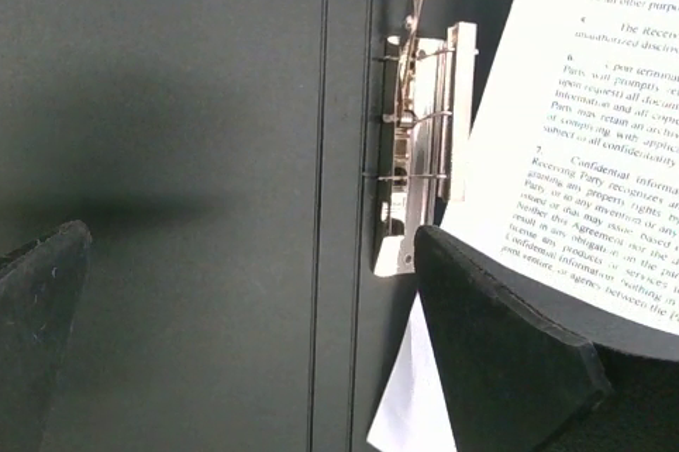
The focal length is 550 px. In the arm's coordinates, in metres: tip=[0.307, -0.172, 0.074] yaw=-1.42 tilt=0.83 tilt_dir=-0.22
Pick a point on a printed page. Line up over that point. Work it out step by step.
Printed page: at (595, 168)
Going straight down, the gripper lands at: (197, 202)
Gap right in the picture ≈ 0.120 m
Gap up in the picture ≈ 0.015 m
Picture right, in the arm's axes = (cos(yaw), sin(yaw)) = (cos(-1.42), sin(-1.42)) = (0.150, -0.989)
Picture up, in the arm's axes = (-sin(yaw), cos(yaw)) = (0.989, 0.150)
Move = gap right · picture right + gap up · picture up = 0.120 · (0.150, -0.989) + 0.015 · (0.989, 0.150) = (0.033, -0.116) m
New position = tip + move = (0.307, -0.172) + (0.033, -0.116) = (0.340, -0.288) m
Distance to move = √(0.033² + (-0.116)²) = 0.121 m
Lined up before the move (within 0.02 m)? 0.121 ≥ 0.02, so no
